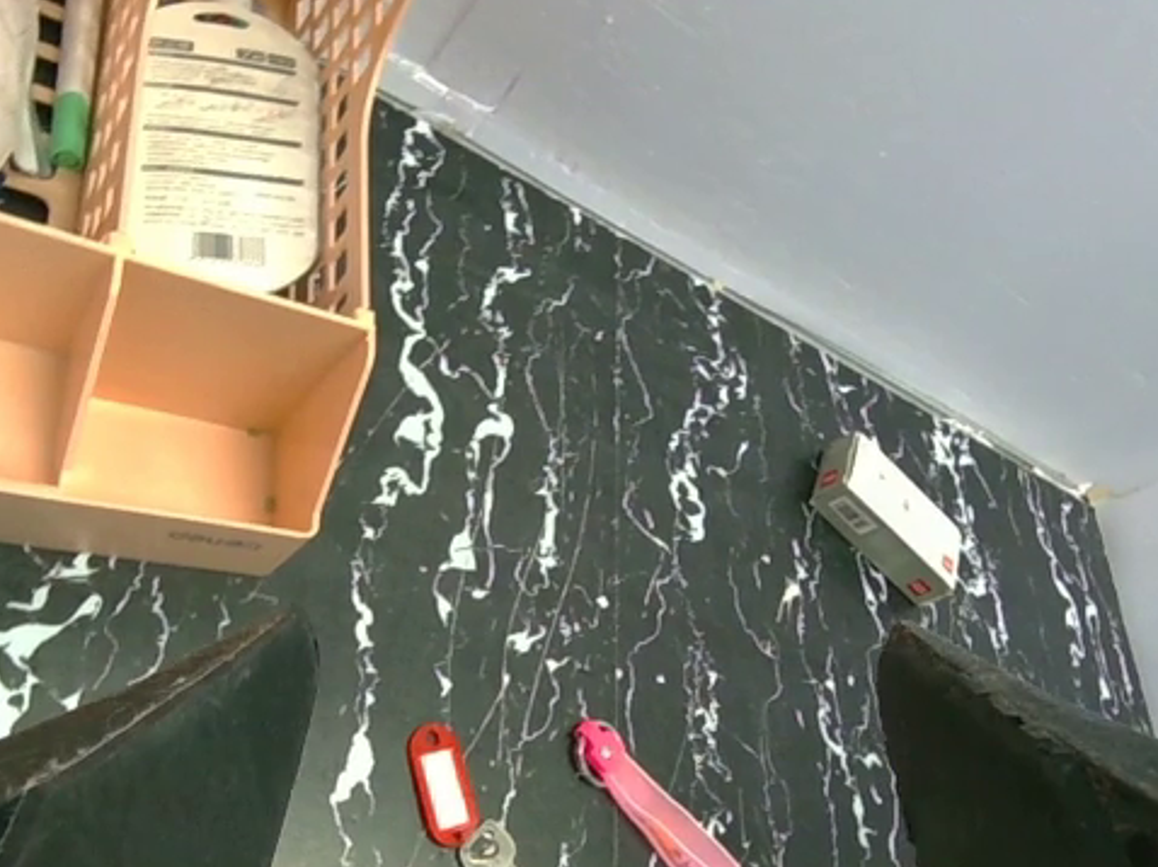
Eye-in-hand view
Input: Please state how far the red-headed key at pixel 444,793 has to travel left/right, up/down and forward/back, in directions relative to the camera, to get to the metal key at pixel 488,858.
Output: right 1.7cm; down 2.7cm; forward 0.3cm
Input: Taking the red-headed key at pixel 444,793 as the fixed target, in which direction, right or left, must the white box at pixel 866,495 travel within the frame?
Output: left
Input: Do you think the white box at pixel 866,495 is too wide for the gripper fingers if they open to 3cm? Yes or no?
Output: yes
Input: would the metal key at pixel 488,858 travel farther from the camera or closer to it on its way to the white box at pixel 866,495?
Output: farther
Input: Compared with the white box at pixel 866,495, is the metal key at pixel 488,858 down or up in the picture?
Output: down
